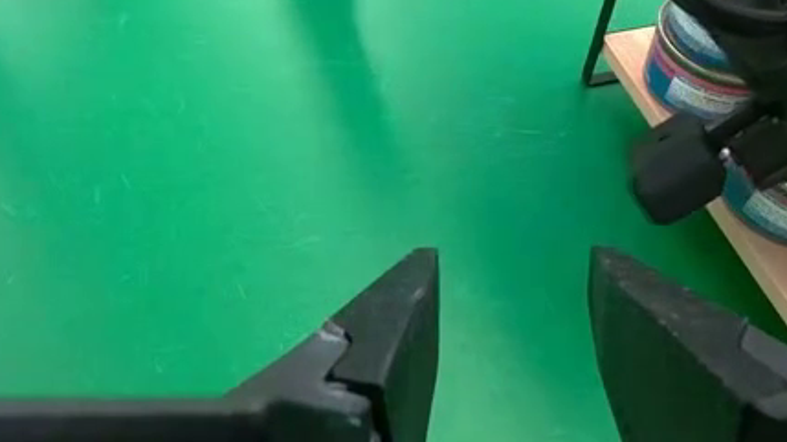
From the wrist camera view, is the blue-and-red labelled can seen at <784, 211> on the gripper's left side? Write 1 for yes and 0 for no. -> 0
would 0.1m of forward travel leave the gripper short of the blue-and-red labelled can seen at <784, 211>
Write 1 for yes and 0 for no. -> 1
